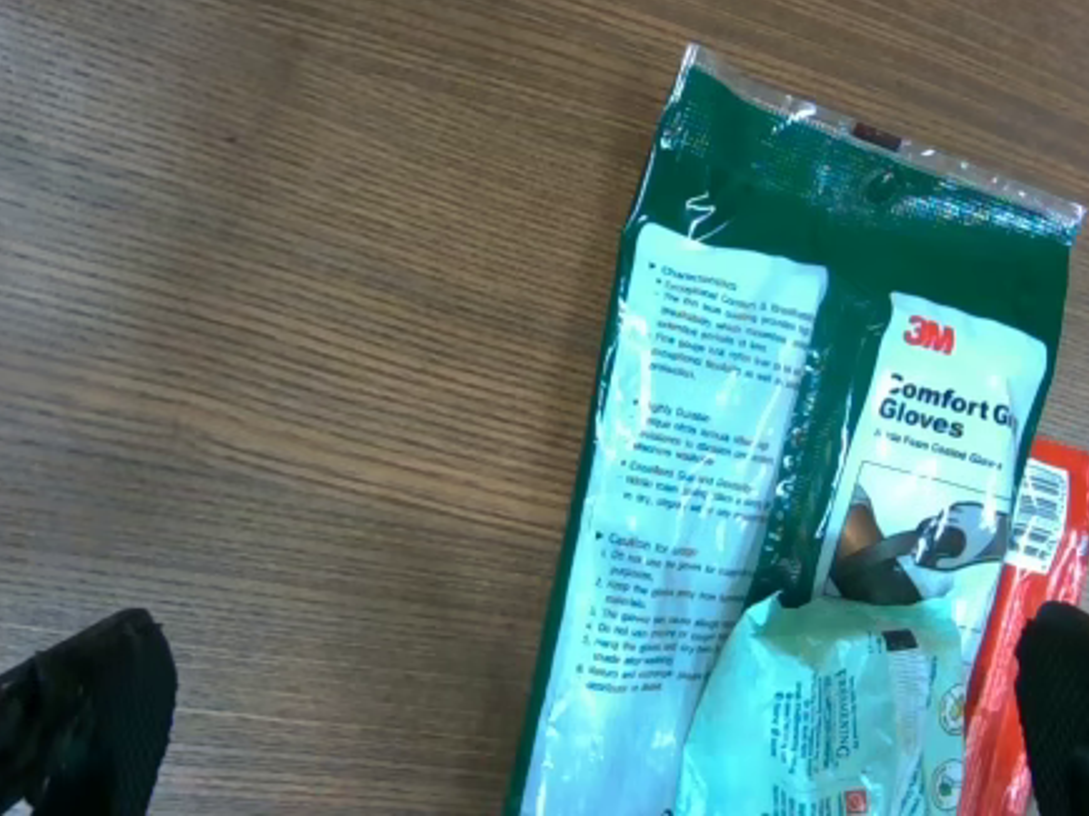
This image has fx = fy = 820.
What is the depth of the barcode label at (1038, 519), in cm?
23.9
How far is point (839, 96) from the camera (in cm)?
22.8
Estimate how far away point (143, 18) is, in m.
0.18
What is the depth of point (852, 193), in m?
0.22
